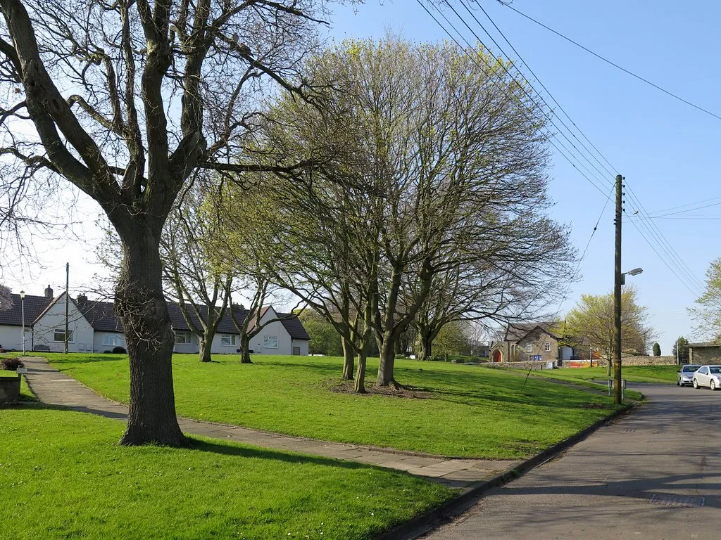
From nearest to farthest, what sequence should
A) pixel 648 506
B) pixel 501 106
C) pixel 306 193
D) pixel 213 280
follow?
pixel 648 506
pixel 306 193
pixel 501 106
pixel 213 280

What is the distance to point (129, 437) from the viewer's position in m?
10.2

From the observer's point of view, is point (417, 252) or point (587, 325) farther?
point (587, 325)

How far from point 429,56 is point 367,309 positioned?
30.9 ft

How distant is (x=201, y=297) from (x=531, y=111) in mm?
21668

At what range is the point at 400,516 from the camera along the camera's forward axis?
7605 millimetres

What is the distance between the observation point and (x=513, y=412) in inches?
819

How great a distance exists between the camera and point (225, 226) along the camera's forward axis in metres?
13.4

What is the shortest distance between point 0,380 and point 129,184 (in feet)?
27.1

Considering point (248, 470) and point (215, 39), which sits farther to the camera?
point (215, 39)

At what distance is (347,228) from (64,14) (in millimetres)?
7931

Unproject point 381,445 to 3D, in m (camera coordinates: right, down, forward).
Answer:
(0.45, 3.69, 13.24)

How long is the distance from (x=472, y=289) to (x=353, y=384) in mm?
6289

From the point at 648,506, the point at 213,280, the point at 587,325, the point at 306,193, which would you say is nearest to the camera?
the point at 648,506

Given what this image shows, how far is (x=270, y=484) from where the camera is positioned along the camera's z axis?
8.34m

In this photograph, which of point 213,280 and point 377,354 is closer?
point 213,280

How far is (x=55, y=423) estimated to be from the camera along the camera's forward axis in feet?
41.3

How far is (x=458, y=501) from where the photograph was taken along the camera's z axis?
29.4ft

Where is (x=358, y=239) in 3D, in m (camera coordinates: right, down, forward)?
(-0.06, -0.98, 20.23)

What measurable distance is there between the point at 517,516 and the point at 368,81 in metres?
16.4

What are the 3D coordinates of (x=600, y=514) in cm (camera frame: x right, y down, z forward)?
(313, 319, 822)

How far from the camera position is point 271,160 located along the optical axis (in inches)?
537

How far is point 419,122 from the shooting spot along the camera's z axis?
2159 centimetres
